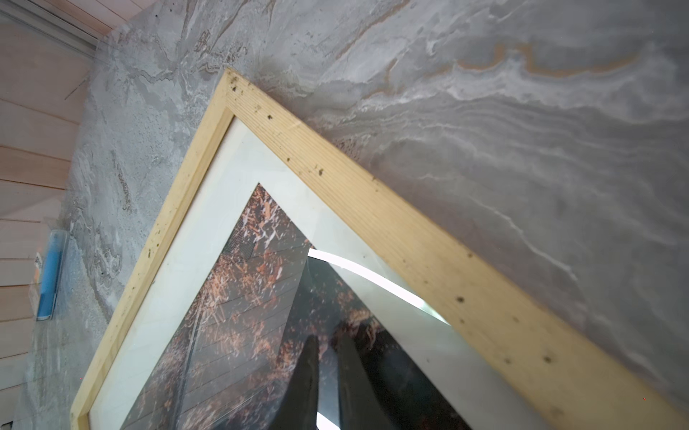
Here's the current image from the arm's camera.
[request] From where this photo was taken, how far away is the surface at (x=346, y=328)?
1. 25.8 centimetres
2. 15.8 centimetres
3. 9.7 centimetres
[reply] 3
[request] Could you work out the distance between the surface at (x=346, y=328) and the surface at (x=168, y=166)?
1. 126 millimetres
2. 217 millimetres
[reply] 2
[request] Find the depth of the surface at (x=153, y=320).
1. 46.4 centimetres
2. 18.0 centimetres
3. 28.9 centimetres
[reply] 2
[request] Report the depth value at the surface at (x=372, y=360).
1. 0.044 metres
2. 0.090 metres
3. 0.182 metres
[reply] 2
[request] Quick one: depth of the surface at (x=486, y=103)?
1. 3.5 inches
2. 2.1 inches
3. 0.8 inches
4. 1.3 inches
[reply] 1
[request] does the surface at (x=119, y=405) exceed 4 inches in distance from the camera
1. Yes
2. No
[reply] 1
